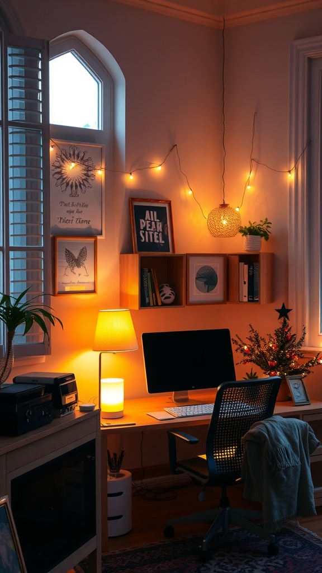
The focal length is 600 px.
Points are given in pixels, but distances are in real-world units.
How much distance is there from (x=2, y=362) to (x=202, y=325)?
6.47 ft

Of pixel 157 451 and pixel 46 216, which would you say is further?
pixel 157 451

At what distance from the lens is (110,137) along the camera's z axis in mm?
3986

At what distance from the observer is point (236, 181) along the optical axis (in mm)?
4340

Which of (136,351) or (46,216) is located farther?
(136,351)

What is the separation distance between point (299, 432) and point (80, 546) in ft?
4.02

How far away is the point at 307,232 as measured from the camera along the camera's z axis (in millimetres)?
4012

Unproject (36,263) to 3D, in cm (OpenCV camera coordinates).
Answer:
(-71, -13, 341)

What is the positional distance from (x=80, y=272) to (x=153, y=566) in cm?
173

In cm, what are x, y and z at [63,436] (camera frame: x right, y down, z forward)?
(-43, 66, 265)

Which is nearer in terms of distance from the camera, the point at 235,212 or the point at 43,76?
the point at 43,76

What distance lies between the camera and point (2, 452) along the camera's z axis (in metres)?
2.21

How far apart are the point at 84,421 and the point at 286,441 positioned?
102 centimetres

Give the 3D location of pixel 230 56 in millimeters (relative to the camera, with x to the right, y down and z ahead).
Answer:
(495, -1648, 4316)

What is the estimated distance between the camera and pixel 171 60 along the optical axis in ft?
13.5

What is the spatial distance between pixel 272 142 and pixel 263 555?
2.59 meters

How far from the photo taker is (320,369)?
3941mm

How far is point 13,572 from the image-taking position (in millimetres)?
2092

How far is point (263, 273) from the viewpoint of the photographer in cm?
400

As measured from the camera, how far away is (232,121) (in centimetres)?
434

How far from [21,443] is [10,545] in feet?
1.20
